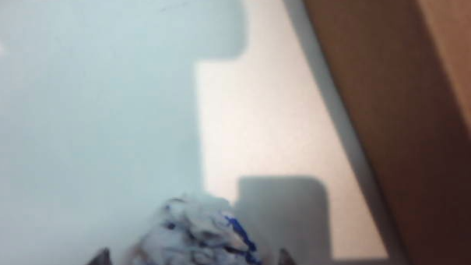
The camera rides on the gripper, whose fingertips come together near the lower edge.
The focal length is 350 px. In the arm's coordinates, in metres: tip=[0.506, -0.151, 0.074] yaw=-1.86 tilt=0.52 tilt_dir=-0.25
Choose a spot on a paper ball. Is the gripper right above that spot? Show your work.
Paper ball: at (199, 249)
Where the gripper would land: (200, 240)
Error right in the picture ≈ -0.001 m
Error up in the picture ≈ -0.003 m
Picture right, in the arm's axes = (cos(yaw), sin(yaw)) = (cos(-1.86), sin(-1.86)) = (-0.285, -0.958)
Picture up, in the arm's axes = (-sin(yaw), cos(yaw)) = (0.958, -0.285)
Move = error right * picture right + error up * picture up = -0.001 * (-0.285, -0.958) + (-0.003) * (0.958, -0.285) = (-0.003, 0.002) m
Goal = tip + move = (0.506, -0.151) + (-0.003, 0.002) = (0.503, -0.149) m
Length of the move = sqrt((-0.003)^2 + 0.002^2) = 0.004 m
Lined up (within 0.02 m)? 0.004 < 0.02, so yes
